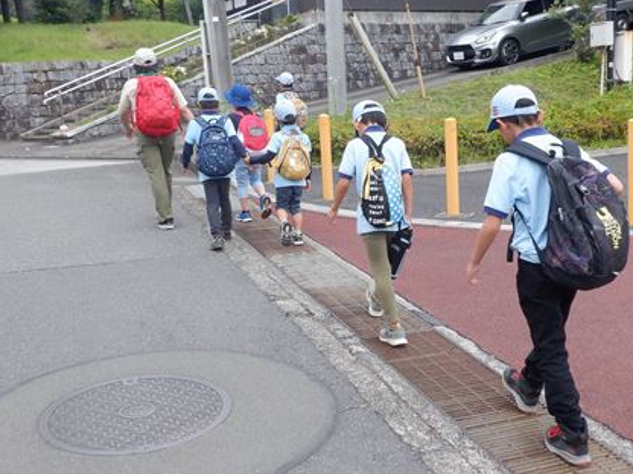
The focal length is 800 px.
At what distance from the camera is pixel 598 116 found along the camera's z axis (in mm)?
12553

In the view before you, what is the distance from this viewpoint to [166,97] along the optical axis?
8383mm

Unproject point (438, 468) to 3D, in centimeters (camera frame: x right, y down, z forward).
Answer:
(56, 106, 366)

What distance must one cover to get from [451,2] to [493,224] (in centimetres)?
2125

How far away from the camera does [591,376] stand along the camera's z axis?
469 cm

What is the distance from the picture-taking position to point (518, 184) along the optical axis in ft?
11.9

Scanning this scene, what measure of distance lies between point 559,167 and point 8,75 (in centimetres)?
2130

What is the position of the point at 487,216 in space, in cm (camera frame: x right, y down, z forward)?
(82, -10, 383)

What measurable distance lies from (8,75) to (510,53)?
13.5m

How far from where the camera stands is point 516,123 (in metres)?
3.77

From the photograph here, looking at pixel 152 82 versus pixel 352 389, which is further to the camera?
pixel 152 82

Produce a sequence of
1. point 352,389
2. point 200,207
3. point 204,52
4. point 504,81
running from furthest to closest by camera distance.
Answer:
point 504,81
point 204,52
point 200,207
point 352,389

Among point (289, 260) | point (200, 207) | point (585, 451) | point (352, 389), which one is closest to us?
point (585, 451)

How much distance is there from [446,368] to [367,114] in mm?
1686

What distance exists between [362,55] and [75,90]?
786 centimetres

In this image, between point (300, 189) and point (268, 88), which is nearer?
point (300, 189)

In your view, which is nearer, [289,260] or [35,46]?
[289,260]

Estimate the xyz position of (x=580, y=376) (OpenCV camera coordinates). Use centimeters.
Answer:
(156, 82, 470)

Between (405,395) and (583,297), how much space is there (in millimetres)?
2241

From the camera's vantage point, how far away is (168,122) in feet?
27.5

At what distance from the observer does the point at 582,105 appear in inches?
524

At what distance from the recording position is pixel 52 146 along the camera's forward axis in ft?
60.9

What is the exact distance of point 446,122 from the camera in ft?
29.9
